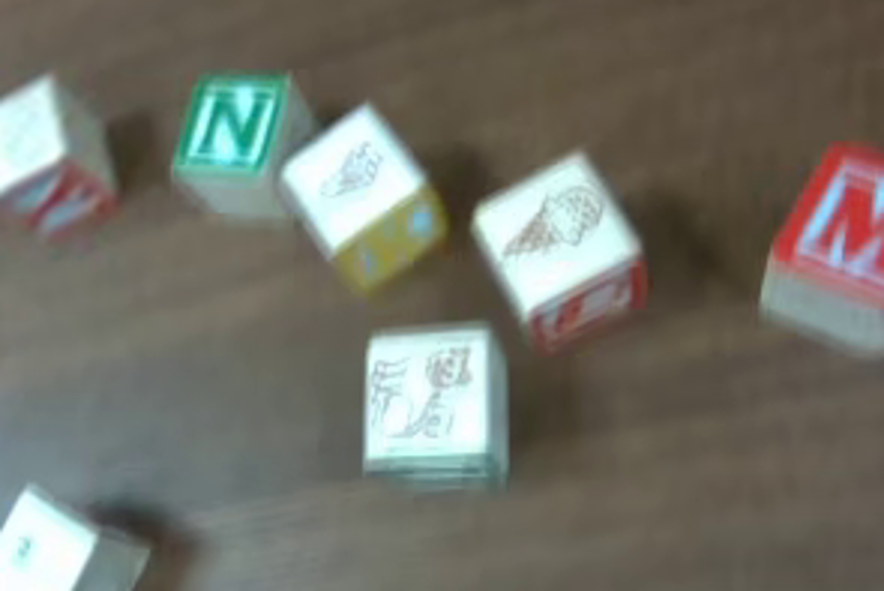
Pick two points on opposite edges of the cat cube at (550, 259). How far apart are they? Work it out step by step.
True size ≈ 3.2 cm
Edge pixels: (500, 286), (625, 220)
Apparent size = √((625 - 500)² + (286 - 220)²) = 141 px
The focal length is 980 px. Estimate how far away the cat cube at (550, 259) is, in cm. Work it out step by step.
Distance from the camera = focal length × true size / apparent size = 980 × 3.2 / 141 = 22.2 cm
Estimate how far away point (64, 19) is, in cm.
34.7
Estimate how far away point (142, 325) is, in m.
0.302
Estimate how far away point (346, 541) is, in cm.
26.2
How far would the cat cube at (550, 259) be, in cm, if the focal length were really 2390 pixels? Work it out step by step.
Distance from the camera = focal length × true size / apparent size = 2390 × 3.2 / 141 = 54.2 cm
